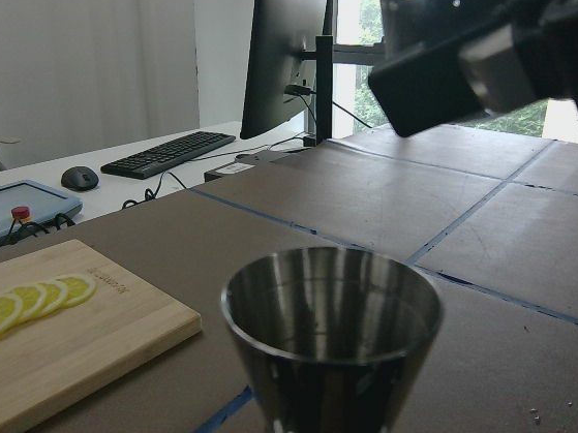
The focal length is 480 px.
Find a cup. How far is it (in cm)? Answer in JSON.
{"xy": [348, 368], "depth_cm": 14.8}
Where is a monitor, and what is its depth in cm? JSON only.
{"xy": [289, 9], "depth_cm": 103.1}
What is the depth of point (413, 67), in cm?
12.3
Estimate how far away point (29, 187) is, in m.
1.020
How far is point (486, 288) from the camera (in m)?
0.516
